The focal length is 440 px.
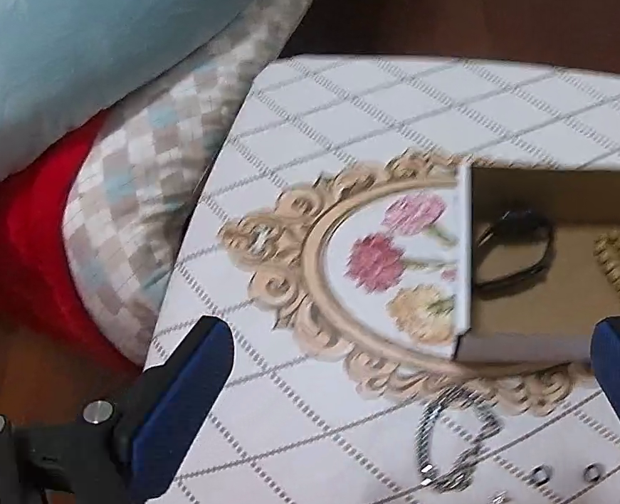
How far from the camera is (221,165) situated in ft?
1.35

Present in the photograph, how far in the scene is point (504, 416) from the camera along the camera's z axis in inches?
10.07

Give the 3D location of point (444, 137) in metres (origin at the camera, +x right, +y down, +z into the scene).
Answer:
(0.120, -0.103, 0.369)

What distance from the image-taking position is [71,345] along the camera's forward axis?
0.55 m

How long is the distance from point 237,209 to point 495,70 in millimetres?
296

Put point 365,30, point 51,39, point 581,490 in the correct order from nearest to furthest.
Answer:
point 581,490
point 51,39
point 365,30

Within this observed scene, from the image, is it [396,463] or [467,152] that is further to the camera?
[467,152]

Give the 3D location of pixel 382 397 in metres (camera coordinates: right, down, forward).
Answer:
(0.045, 0.100, 0.283)

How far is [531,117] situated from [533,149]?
1.61 inches

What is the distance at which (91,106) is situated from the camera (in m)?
0.39

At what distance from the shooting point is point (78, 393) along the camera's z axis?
32.04 inches

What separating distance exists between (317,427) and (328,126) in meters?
0.27

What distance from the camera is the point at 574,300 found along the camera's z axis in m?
0.28

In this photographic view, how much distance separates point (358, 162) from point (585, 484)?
31.6cm

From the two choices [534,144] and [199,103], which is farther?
[199,103]

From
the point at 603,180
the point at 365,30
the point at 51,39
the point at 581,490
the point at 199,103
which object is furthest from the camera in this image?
the point at 365,30

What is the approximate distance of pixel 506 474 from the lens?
0.781 ft

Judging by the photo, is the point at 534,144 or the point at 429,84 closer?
the point at 534,144

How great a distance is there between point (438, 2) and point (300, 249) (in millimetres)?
1206

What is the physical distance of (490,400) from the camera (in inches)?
10.37

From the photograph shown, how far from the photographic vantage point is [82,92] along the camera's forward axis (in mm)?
372

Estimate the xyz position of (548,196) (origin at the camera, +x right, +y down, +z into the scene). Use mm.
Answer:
(170, -37, 277)

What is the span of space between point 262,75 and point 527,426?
430mm
